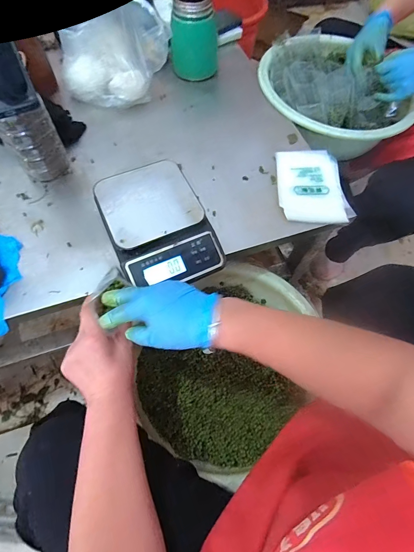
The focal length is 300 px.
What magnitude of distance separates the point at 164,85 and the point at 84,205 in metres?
0.373

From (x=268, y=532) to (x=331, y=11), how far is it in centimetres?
247.6

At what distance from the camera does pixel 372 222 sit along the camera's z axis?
30.48 inches

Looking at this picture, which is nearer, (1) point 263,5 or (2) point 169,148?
(2) point 169,148

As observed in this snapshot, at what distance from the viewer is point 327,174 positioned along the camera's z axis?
1.842 feet

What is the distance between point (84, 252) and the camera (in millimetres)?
497

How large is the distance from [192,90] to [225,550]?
815mm

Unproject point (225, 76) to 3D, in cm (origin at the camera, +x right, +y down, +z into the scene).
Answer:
(4.4, -47.7, 70.9)

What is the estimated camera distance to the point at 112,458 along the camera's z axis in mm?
321

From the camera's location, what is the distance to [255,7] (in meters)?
1.139

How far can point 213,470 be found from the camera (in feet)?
1.616

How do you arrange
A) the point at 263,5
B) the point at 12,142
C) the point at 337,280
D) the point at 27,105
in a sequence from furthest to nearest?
the point at 263,5 → the point at 337,280 → the point at 12,142 → the point at 27,105

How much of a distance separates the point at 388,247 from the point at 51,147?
1048 mm

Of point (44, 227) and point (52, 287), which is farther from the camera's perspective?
point (44, 227)

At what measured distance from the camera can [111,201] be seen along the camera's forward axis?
477mm

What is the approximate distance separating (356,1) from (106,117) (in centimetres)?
206.1

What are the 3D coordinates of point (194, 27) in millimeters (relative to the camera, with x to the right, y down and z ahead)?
(-25, -523, 623)

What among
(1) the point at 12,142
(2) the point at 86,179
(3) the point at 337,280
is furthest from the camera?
(3) the point at 337,280

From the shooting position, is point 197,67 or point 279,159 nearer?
point 279,159

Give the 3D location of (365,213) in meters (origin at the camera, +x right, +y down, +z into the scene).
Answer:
(0.410, -0.162, 0.771)

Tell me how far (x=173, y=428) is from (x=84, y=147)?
0.554 metres

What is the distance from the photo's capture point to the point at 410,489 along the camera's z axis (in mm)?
226

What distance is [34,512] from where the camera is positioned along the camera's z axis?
33.1cm
